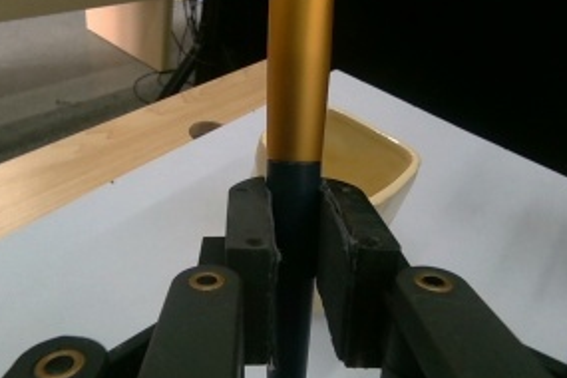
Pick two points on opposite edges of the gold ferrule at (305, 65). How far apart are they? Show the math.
Physical size ≈ 1.3 cm
Endpoints: (269, 64), (329, 66)
Size in pixels = √((329 - 269)² + (66 - 64)²) = 60 px
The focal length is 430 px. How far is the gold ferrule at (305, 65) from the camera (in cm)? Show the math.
Distance = focal length × physical size / size in pixels = 430 × 1.3 / 60 = 9.3 cm
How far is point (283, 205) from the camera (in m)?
0.101
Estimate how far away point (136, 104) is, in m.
1.698
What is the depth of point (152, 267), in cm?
30.7
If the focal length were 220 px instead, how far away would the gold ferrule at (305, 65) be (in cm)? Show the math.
Distance = focal length × physical size / size in pixels = 220 × 1.3 / 60 = 4.8 cm
